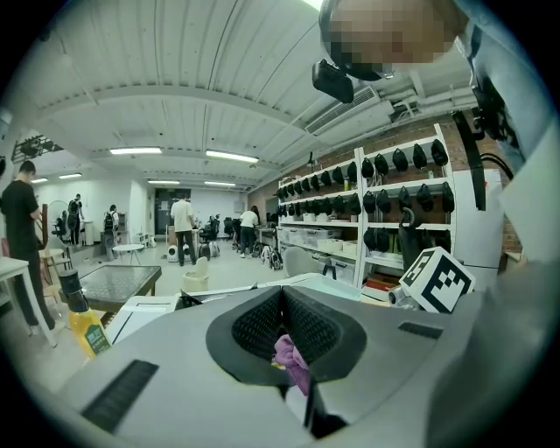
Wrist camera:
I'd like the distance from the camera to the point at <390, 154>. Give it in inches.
48.2in

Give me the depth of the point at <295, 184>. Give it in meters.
2.663m

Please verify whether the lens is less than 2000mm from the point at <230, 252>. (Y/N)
N

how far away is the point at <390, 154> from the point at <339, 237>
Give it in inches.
62.5in

